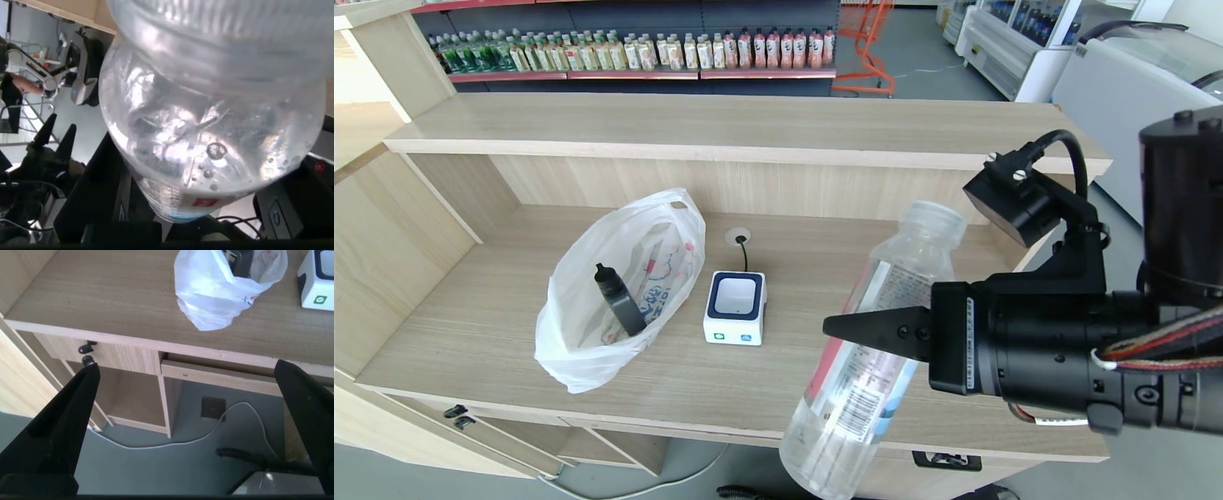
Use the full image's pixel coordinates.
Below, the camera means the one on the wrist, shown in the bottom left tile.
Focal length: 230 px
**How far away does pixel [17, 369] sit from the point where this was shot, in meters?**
0.629 meters

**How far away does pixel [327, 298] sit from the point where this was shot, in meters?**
0.421 meters

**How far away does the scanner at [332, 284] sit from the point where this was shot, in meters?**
0.404 meters

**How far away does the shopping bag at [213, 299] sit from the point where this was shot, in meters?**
0.363 meters

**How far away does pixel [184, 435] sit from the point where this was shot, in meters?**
1.056 meters

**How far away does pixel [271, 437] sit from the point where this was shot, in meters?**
1.032 meters

